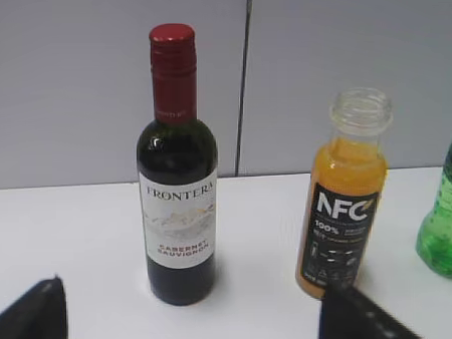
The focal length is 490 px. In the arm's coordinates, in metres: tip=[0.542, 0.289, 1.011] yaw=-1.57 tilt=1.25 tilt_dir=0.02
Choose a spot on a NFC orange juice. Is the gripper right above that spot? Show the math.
NFC orange juice: at (349, 168)
Where the gripper would land: below the image
Offset right in the image ≈ 0.110 m
Offset up in the image ≈ 0.215 m
Image right, in the arm's axes = (cos(yaw), sin(yaw)) = (cos(-1.57), sin(-1.57)) = (0.001, -1.000)
Image up, in the arm's axes = (-sin(yaw), cos(yaw)) = (1.000, 0.001)
Move = offset right * image right + offset up * image up = 0.110 * (0.001, -1.000) + 0.215 * (1.000, 0.001) = (0.215, -0.110) m
Target = tip + move = (0.542, 0.289) + (0.215, -0.110) = (0.757, 0.179) m
Distance to move = sqrt(0.215^2 + (-0.110)^2) = 0.242 m
Lined up (within 0.02 m)? 0.242 >= 0.02, so no
